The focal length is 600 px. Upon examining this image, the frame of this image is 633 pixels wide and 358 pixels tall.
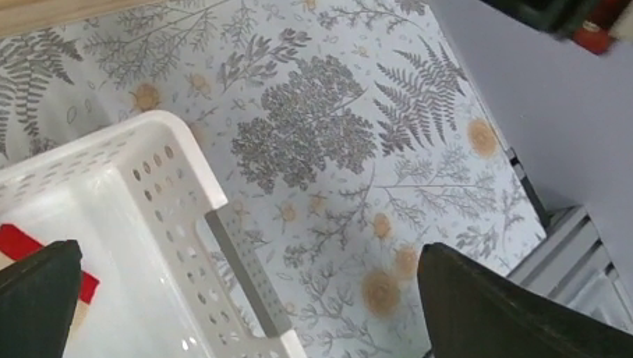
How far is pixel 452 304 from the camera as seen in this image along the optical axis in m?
0.128

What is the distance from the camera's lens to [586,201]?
2.268 feet

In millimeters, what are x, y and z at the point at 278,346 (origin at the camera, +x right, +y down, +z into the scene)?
(-23, 95, 339)

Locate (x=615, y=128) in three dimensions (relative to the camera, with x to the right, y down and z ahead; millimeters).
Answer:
(301, -51, 635)

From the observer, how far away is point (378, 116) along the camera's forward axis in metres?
0.543

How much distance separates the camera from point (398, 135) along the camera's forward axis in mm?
552

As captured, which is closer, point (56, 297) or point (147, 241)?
point (56, 297)

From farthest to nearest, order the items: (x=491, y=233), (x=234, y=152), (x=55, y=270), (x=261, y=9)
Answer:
(x=491, y=233) → (x=261, y=9) → (x=234, y=152) → (x=55, y=270)

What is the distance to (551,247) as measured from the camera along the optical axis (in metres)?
0.641

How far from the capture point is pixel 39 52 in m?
0.376

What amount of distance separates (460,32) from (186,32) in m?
0.326

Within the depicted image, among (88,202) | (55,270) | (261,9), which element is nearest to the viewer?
(55,270)

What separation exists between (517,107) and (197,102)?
0.402 m

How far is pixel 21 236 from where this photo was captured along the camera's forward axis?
12.68 inches

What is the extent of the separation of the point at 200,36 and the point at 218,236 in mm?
187

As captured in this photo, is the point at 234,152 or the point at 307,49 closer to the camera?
the point at 234,152

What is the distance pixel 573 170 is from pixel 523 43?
15.0 centimetres

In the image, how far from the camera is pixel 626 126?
2.056ft

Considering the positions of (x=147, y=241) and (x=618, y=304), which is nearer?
(x=147, y=241)

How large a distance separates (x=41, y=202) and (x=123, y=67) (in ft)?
0.377

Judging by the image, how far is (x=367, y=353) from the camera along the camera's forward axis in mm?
472

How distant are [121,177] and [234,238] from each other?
0.337 feet

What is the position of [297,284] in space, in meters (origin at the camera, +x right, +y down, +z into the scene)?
(-0.015, 0.079, 0.449)
